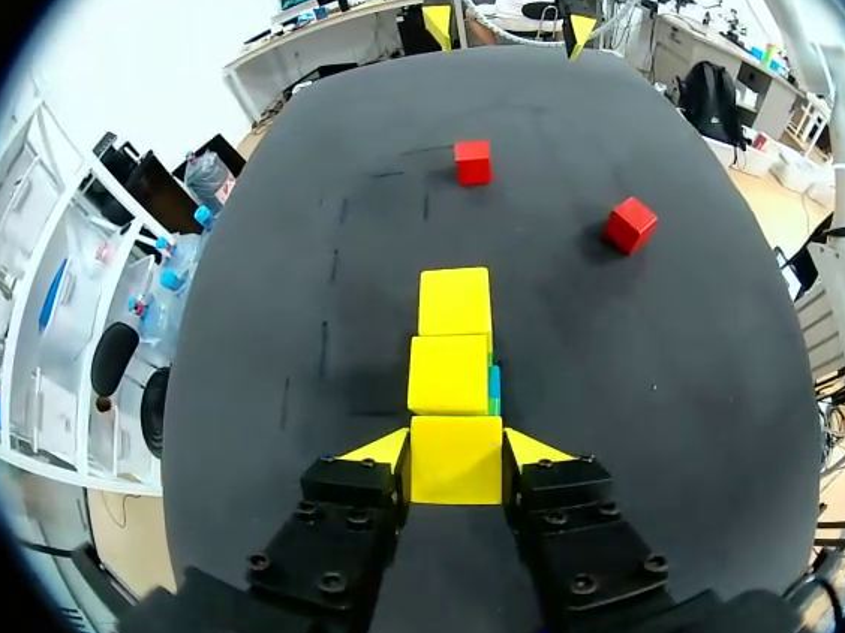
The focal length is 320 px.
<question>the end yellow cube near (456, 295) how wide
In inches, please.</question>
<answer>1.2</answer>
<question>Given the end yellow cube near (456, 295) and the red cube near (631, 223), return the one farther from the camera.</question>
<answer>red cube</answer>
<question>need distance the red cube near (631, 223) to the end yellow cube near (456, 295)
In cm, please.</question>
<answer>16.5</answer>
